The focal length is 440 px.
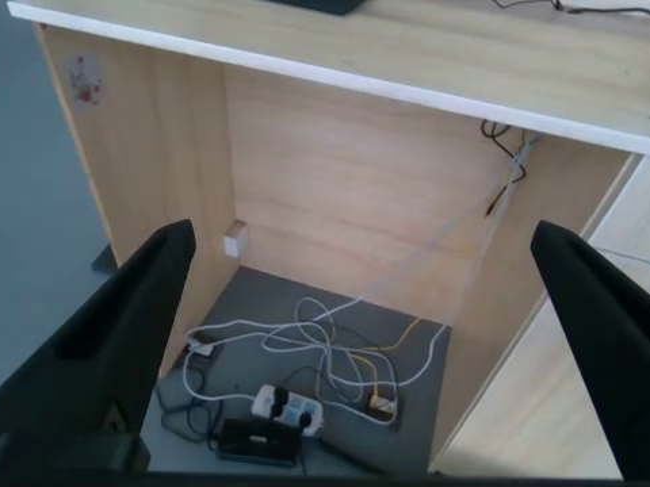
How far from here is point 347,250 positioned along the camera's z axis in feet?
4.45

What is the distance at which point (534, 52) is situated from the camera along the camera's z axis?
604mm

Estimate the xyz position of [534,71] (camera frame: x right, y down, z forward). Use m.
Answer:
(0.264, -0.216, 0.553)

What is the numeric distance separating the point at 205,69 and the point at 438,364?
1017 millimetres

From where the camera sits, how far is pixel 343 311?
4.731ft

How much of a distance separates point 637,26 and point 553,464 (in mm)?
850

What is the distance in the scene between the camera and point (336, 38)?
58.2 centimetres

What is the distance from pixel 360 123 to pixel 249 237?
572 mm

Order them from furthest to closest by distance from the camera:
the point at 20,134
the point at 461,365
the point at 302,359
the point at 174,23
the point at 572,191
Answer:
the point at 20,134, the point at 302,359, the point at 461,365, the point at 572,191, the point at 174,23

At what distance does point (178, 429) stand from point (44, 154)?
56.10 inches

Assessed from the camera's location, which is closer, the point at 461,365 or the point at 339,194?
the point at 461,365

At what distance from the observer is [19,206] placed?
5.757 feet

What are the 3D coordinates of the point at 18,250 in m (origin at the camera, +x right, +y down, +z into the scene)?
(-1.086, 0.027, 1.605)

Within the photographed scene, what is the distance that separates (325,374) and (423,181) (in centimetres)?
62.2

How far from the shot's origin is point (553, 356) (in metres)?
0.70

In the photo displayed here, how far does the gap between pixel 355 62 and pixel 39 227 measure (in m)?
1.60

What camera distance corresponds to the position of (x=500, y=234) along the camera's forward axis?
106.1 centimetres

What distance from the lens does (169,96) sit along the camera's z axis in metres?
0.91

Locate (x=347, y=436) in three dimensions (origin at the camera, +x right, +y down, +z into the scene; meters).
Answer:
(0.064, 0.521, 1.192)

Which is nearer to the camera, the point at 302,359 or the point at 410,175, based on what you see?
the point at 410,175

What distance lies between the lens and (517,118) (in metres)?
0.47

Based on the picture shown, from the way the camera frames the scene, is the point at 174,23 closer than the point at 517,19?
Yes

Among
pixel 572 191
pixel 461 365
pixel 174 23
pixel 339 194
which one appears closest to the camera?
pixel 174 23
